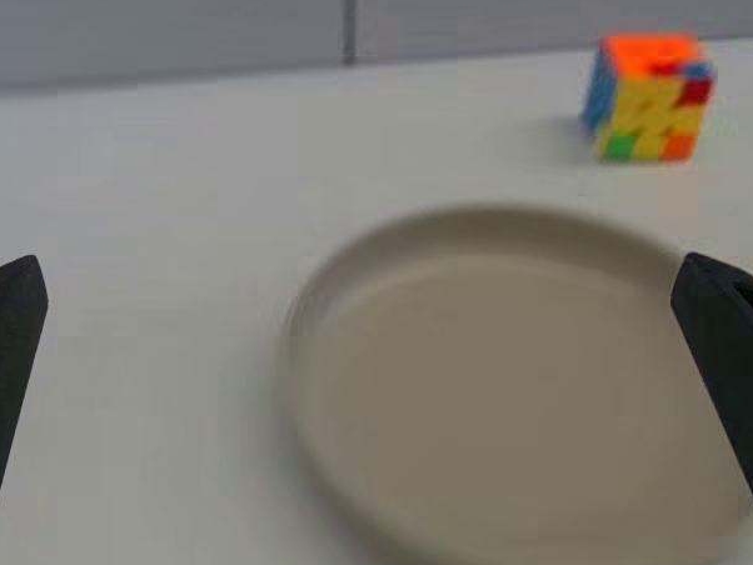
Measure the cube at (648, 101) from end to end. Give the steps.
True size: about 7.4 cm
Edges: (648, 35), (648, 160)
Size in the image = 160 - 35 = 125 px
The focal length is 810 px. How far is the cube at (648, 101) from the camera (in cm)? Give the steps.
Depth = focal length * true size / size in the image = 810 * 7.4 / 125 = 48.0 cm
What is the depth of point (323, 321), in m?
0.39
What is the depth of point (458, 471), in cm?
33.3
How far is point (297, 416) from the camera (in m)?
0.33
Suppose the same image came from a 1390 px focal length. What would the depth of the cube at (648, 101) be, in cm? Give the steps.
Depth = focal length * true size / size in the image = 1390 * 7.4 / 125 = 82.3 cm
